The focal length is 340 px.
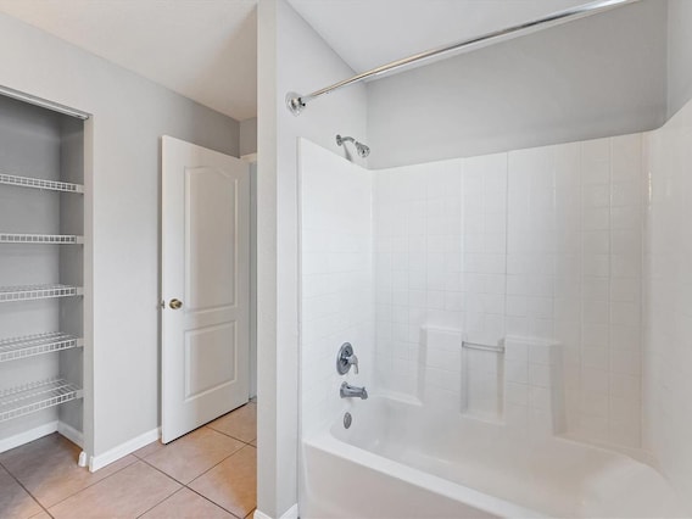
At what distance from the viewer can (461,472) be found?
1775mm

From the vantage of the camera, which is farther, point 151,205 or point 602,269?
point 151,205

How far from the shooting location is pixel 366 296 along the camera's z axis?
6.85ft

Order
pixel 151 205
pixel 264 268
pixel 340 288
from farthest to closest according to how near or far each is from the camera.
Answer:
1. pixel 151 205
2. pixel 340 288
3. pixel 264 268

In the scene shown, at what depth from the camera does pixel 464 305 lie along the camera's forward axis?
1875mm

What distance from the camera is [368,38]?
181 centimetres

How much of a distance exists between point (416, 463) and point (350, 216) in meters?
1.43

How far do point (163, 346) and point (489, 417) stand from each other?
2015mm

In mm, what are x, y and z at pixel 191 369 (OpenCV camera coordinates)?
(-1079, 773, 2400)

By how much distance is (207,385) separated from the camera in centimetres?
251

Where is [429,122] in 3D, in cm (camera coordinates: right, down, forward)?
(51, -84, 207)

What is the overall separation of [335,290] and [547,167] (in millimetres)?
1227

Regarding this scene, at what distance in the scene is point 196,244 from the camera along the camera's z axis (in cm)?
240

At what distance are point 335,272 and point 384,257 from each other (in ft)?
1.44

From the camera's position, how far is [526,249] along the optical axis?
171cm

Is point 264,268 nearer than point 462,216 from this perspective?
Yes

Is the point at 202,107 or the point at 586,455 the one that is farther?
the point at 202,107

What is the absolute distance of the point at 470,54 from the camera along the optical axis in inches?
76.2

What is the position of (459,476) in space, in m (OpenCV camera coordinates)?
(0.59, 1.12, 1.75)

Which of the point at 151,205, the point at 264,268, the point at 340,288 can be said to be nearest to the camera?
the point at 264,268

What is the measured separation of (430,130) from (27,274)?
2715 millimetres

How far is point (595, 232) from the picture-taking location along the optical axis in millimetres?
1562

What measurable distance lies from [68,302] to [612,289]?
123 inches
